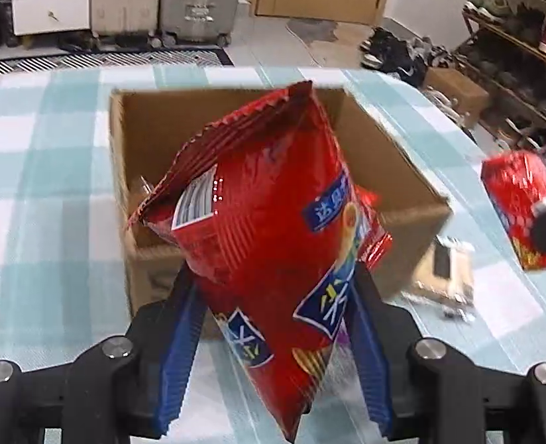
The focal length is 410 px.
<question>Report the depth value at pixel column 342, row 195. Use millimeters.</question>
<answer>87 millimeters</answer>
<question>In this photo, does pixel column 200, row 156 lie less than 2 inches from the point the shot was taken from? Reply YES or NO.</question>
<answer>NO</answer>
